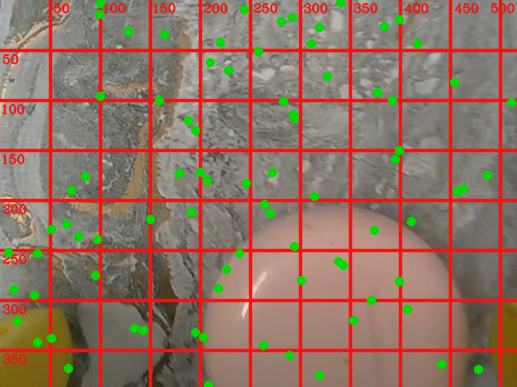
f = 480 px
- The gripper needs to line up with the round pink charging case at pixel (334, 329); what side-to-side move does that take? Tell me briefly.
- Looks like 0.9 centimetres to the right.
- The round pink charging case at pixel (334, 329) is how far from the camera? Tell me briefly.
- 7.9 centimetres from the camera.
